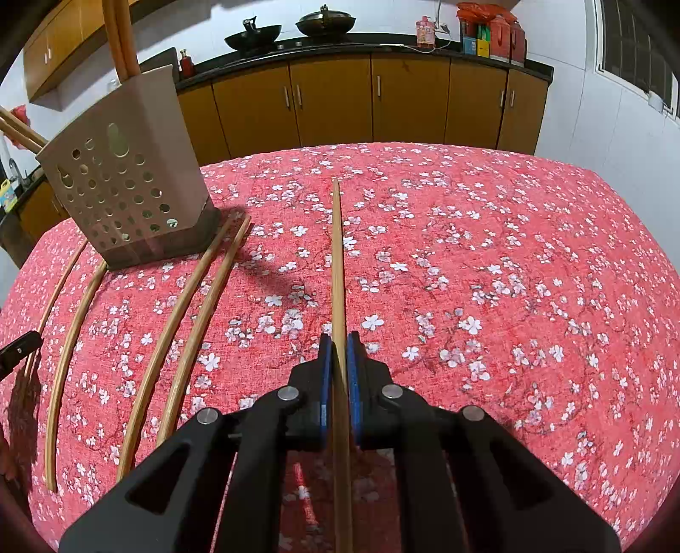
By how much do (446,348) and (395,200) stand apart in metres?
0.13

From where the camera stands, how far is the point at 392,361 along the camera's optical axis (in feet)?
0.40

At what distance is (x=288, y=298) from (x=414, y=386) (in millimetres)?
85

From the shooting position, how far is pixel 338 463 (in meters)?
0.09

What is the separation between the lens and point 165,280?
168 mm

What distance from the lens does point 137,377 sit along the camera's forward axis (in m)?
0.12

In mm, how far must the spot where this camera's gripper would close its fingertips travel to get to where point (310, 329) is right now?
20

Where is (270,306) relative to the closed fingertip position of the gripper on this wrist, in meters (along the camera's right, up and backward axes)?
(-0.041, 0.019, -0.020)

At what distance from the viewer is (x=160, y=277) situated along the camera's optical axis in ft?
0.56

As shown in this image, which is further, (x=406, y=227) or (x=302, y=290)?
(x=406, y=227)

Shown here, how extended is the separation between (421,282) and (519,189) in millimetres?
192

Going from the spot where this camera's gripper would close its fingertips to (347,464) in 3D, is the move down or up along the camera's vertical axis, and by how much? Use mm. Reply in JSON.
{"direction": "down", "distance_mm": 43}

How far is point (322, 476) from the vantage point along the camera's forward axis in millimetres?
88

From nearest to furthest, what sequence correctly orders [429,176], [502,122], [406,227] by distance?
[406,227] < [429,176] < [502,122]

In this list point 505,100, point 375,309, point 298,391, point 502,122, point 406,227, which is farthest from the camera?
point 502,122

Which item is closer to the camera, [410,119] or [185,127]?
[185,127]

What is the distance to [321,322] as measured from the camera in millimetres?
140

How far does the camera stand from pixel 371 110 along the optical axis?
3.598 ft

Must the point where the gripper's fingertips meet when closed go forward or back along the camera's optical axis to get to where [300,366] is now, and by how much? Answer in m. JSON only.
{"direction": "back", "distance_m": 0.033}

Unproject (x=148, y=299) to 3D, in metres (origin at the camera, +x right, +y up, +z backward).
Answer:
(-0.142, -0.017, -0.157)

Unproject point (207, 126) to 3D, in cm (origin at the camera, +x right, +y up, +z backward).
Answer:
(-65.5, 74.6, -102.8)

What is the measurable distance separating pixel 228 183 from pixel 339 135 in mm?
1123

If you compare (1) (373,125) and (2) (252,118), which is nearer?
(2) (252,118)

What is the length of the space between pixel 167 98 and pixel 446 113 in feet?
4.65

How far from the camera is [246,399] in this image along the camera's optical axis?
0.371ft

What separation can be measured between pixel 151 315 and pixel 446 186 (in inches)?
10.62

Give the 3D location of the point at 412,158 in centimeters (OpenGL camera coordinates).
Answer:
(8.1, 13.2, -26.6)
